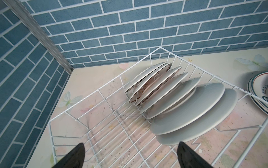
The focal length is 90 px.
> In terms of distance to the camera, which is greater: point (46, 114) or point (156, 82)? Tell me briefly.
The more distant is point (46, 114).
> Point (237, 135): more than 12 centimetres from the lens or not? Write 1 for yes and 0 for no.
1
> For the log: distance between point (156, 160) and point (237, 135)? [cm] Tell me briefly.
About 25 centimetres apart.
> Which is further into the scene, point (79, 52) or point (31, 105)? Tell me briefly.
Point (79, 52) is further.
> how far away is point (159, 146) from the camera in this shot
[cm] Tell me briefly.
Estimated at 29 centimetres.
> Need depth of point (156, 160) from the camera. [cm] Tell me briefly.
28 centimetres or so.
